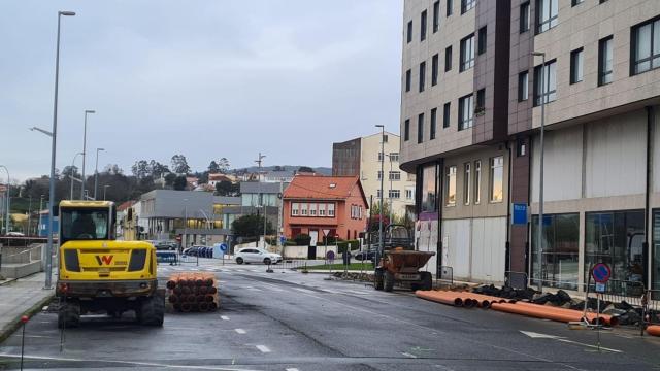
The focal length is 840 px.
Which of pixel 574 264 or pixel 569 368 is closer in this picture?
pixel 569 368

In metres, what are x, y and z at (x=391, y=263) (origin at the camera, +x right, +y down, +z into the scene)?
(2.83, 3.60, 38.62)

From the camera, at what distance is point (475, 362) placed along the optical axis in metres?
13.6

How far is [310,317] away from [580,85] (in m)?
17.4

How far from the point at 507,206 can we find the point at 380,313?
19.9m

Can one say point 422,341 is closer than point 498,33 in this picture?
Yes

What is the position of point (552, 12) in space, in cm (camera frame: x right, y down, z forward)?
(983, -764, 3700)

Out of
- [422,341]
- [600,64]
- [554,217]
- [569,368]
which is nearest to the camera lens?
[569,368]

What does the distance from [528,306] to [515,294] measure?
4890 mm

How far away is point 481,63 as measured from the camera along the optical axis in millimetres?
43750

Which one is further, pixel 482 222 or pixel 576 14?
pixel 482 222

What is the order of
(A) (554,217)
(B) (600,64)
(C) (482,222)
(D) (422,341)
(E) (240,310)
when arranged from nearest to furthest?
(D) (422,341), (E) (240,310), (B) (600,64), (A) (554,217), (C) (482,222)

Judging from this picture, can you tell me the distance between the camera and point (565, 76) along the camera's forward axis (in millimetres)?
34656

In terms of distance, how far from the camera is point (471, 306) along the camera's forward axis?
95.3ft

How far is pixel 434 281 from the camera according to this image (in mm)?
47094

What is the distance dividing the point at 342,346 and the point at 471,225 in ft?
107

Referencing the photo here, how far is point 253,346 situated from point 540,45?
1035 inches

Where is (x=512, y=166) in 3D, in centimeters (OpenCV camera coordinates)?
(909, -95, 4175)

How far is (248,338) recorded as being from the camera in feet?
54.3

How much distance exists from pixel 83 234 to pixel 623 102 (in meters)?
19.4

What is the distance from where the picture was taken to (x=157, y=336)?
16.9 m

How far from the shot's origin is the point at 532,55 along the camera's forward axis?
35812 mm

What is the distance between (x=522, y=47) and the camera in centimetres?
3956
